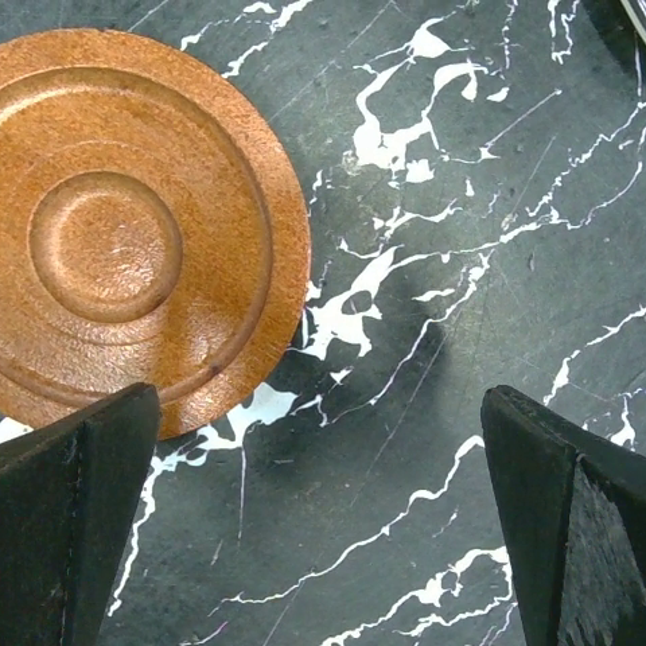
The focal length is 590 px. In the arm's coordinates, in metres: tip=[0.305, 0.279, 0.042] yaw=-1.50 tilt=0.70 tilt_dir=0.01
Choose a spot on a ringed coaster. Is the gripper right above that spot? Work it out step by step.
Ringed coaster: at (97, 229)
Going straight down, the gripper lands at: (315, 372)
Error right in the image ≈ -0.058 m
Error up in the image ≈ 0.043 m
Image right, in the arm's axes = (cos(yaw), sin(yaw)) = (cos(-1.50), sin(-1.50)) = (0.071, -0.997)
Image up, in the arm's axes = (-sin(yaw), cos(yaw)) = (0.997, 0.071)
Move = error right × image right + error up × image up = -0.058 × (0.071, -0.997) + 0.043 × (0.997, 0.071) = (0.039, 0.061) m
Target = tip + move = (0.305, 0.279) + (0.039, 0.061) = (0.344, 0.340) m
Length of the move = √(0.039² + 0.061²) = 0.072 m
Lined up (within 0.02 m)? 0.072 ≥ 0.02, so no
